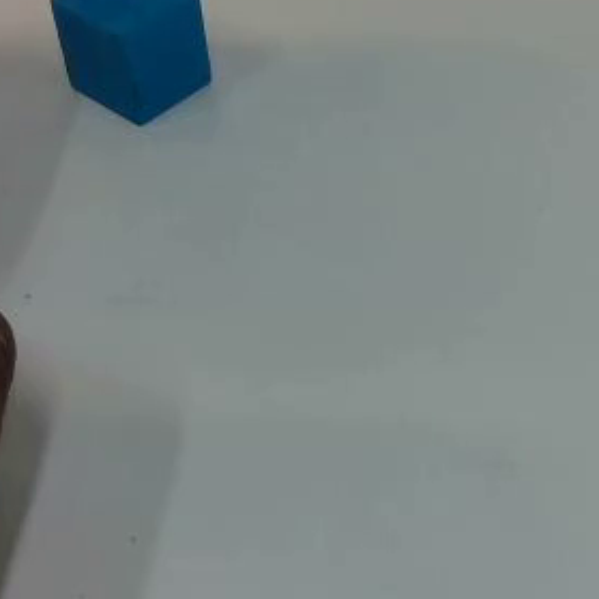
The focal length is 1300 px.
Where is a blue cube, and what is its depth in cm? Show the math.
Position in the image: (134, 37)
Endpoints: (69, 74), (199, 5)
Span in pixels = √((199 - 69)² + (74 - 5)²) = 147 px
Physical span ≈ 7.3 cm
Depth = focal length × physical span / span in pixels = 1300 × 7.3 / 147 = 64.6 cm
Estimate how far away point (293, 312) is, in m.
0.55
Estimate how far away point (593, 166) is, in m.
0.61
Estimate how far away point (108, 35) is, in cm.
59.2
